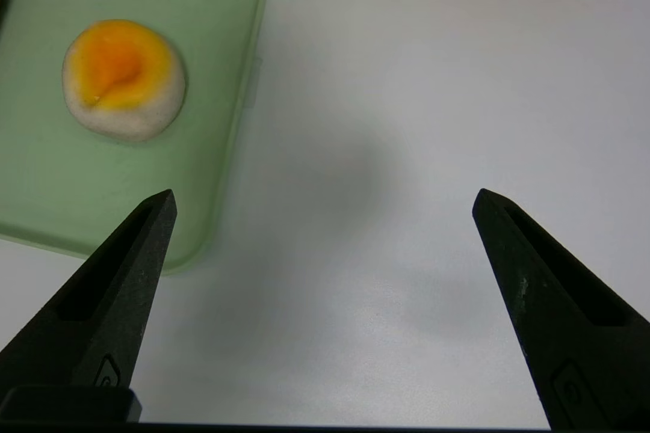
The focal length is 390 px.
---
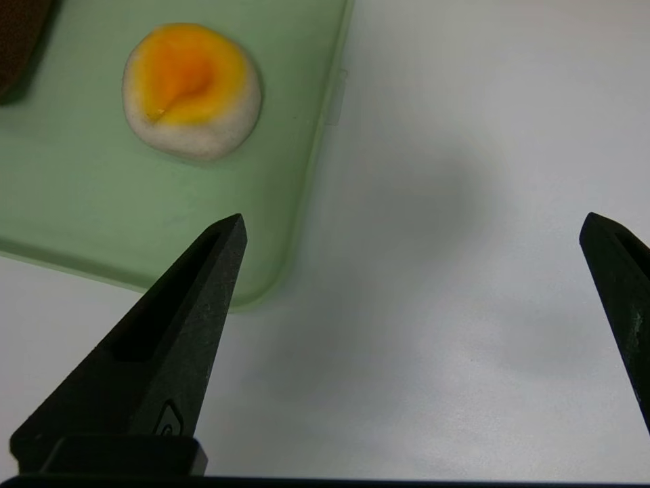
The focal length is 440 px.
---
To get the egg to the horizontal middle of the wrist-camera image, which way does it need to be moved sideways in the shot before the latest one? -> right
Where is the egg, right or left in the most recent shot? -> left
